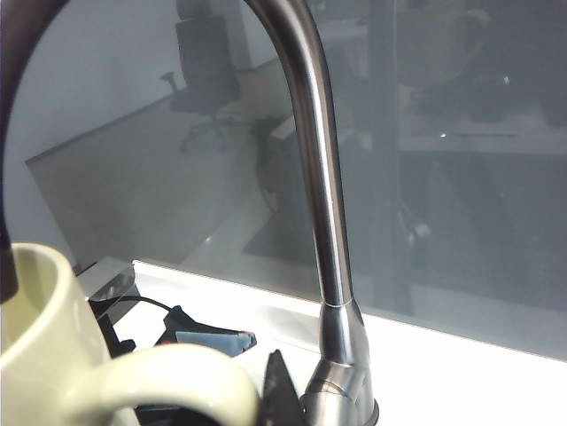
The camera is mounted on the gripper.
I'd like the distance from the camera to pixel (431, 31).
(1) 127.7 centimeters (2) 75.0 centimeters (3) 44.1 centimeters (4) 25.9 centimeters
(4)

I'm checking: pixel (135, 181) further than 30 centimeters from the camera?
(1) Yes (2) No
(1)

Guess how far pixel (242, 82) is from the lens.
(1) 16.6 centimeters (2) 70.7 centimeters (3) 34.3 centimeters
(3)

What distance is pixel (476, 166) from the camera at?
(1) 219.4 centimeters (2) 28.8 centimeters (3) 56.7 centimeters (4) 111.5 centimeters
(2)

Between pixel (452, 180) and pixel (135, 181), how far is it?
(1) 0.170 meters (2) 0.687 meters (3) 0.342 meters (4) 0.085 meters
(3)

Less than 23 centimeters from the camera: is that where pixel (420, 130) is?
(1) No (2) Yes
(1)

